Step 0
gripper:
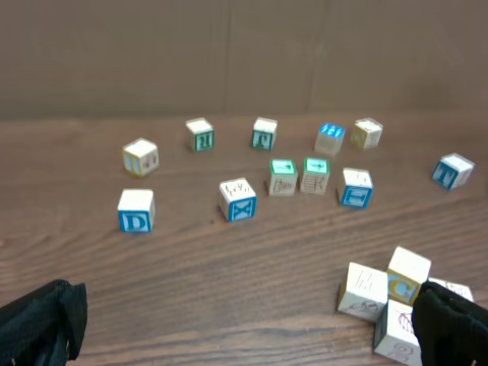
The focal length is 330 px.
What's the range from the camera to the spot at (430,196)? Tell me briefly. The camera is 40.7 cm from the spot at (430,196).
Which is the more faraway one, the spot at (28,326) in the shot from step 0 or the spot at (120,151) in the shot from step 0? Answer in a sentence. The spot at (120,151) in the shot from step 0 is further.
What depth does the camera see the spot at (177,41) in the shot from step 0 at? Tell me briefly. 48.0 cm, roughly.
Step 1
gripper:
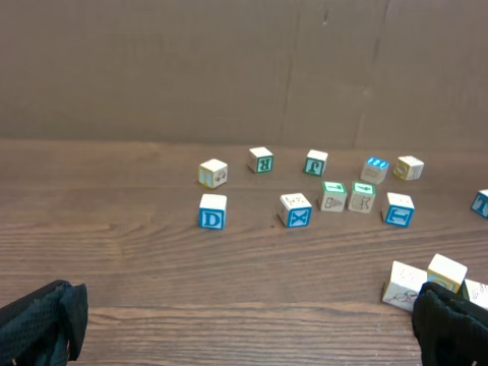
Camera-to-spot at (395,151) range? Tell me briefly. Somewhere near 66.3 cm.
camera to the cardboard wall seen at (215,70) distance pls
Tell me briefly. Maybe 56.9 cm.
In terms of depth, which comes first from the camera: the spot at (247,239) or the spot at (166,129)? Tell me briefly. I'd say the spot at (247,239).
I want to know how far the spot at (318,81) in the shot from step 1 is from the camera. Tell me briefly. Looks like 59.0 cm.
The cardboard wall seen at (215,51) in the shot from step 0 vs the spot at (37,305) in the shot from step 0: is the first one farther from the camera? yes
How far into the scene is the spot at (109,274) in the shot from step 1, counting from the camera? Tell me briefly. Around 32.0 cm.
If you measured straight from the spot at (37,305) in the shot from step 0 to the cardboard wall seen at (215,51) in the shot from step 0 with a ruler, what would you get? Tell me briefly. I get 48.0 cm.
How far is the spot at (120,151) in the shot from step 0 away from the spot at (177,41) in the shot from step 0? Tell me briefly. Just about 18.4 cm.
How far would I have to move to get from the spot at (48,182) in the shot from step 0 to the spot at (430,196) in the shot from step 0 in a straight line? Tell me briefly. Estimated: 45.6 cm.
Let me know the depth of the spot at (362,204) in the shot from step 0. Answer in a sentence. The camera is 37.8 cm from the spot at (362,204) in the shot from step 0.
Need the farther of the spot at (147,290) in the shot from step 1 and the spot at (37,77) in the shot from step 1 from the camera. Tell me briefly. Probably the spot at (37,77) in the shot from step 1.
